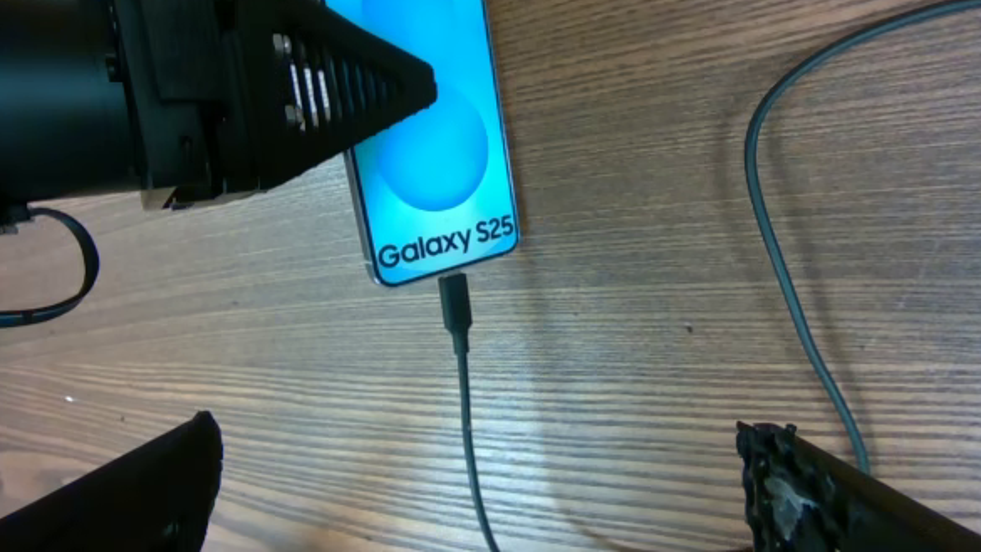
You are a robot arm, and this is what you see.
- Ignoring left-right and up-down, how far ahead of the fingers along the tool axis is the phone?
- ~13.6 centimeters
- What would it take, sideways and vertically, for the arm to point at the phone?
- left by 2.2 centimeters / up by 1.1 centimeters
